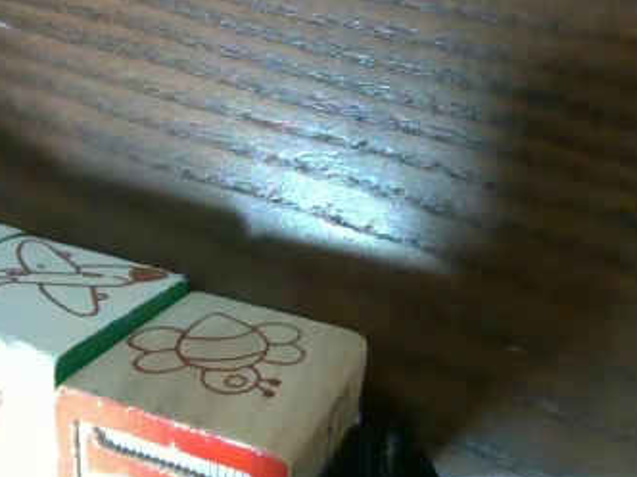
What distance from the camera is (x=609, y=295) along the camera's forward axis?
3.03 inches

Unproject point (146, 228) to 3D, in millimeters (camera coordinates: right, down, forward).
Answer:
(-26, -1, 99)

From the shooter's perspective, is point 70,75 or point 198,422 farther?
point 70,75

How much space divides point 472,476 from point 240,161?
0.058m

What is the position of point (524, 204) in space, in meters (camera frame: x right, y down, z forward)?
(0.026, -0.004, 0.077)

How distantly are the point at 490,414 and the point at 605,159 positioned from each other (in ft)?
0.129

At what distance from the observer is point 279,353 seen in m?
0.085

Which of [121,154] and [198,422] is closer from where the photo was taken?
[198,422]

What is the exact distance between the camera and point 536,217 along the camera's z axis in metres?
0.077

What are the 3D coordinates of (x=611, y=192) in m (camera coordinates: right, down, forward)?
(0.036, -0.006, 0.073)

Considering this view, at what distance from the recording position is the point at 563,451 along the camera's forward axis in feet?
0.279

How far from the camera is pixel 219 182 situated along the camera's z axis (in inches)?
3.61

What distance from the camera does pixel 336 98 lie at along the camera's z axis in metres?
0.082

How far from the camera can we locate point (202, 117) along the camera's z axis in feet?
0.294

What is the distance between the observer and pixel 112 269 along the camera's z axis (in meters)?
0.097

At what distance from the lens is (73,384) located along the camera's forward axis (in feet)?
0.254

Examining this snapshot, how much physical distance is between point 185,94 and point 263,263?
0.087 feet

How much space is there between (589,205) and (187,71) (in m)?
0.057
